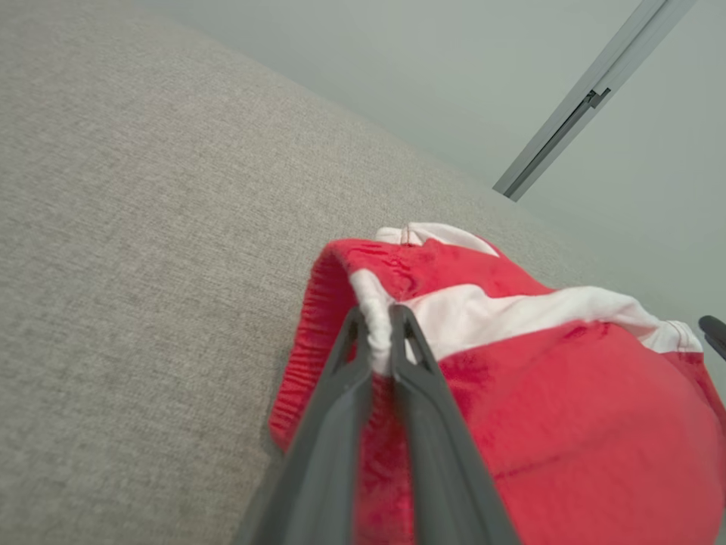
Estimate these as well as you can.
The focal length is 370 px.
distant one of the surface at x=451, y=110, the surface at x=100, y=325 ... The surface at x=451, y=110.
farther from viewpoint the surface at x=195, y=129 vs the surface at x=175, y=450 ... The surface at x=195, y=129.
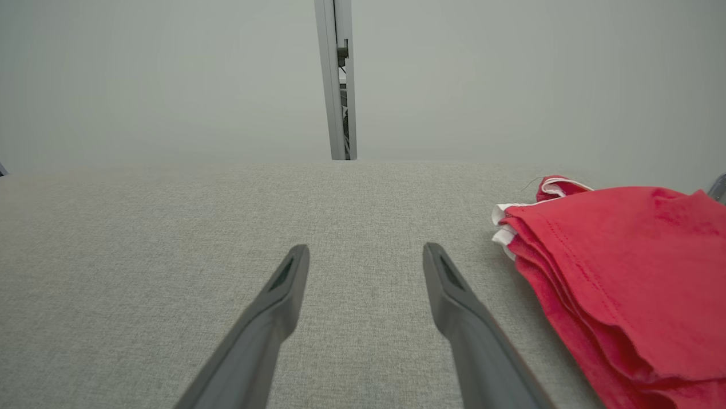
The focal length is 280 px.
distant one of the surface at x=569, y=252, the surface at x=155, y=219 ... The surface at x=155, y=219.
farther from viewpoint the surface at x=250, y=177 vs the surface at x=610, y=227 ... The surface at x=250, y=177.
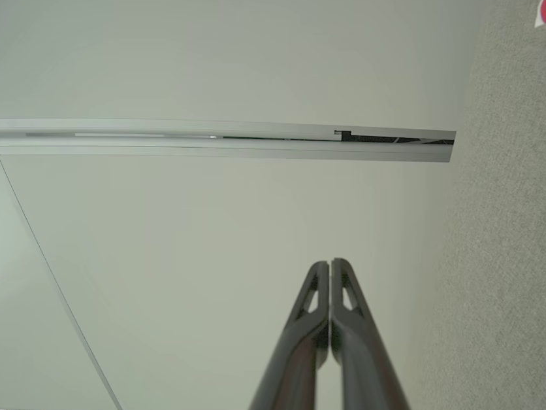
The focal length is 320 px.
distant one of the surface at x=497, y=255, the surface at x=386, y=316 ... The surface at x=386, y=316.
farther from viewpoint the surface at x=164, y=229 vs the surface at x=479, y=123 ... The surface at x=164, y=229.
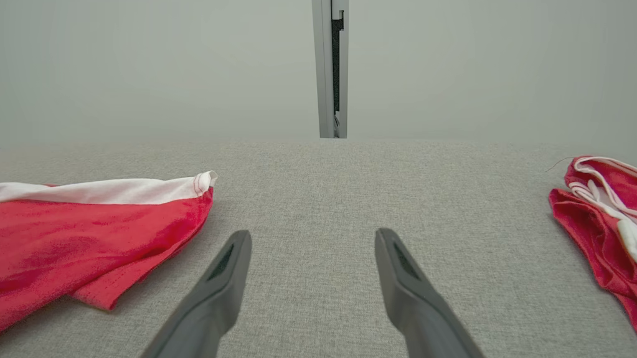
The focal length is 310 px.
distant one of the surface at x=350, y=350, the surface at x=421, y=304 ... The surface at x=350, y=350.
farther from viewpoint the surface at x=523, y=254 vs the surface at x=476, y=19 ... The surface at x=476, y=19.
